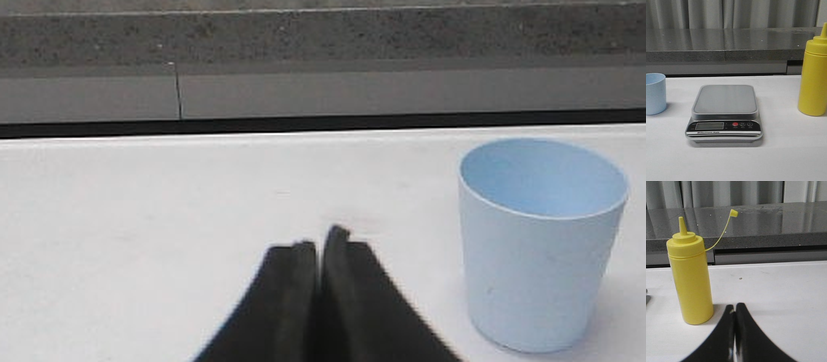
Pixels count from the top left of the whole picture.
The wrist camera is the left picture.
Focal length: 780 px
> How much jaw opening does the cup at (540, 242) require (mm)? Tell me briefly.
66 millimeters wide.
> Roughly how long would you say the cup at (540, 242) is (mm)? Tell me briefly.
I make the cup at (540, 242) about 103 millimeters.
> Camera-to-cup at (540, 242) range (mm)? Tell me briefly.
Roughly 335 millimeters from the viewpoint.
